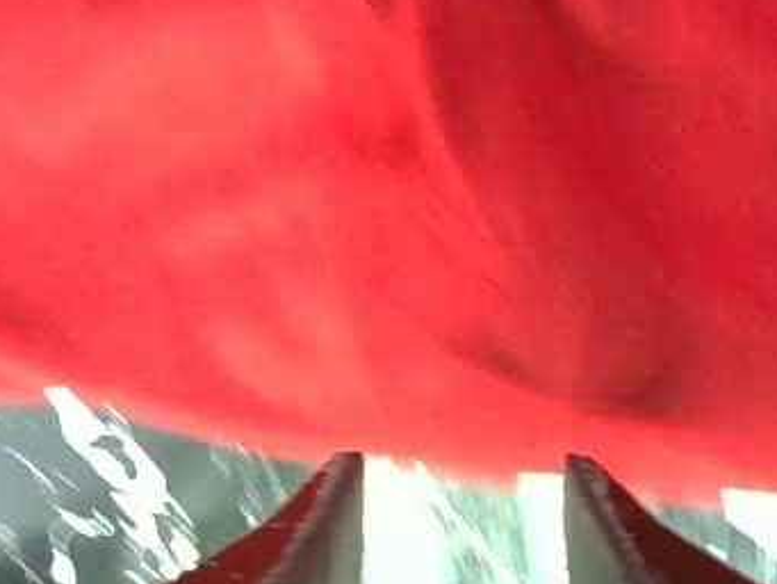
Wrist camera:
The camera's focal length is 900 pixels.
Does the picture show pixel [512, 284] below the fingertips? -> No.
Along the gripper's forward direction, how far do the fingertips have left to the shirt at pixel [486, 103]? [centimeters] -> 3.9 centimeters.
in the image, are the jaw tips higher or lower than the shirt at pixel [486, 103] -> Lower.
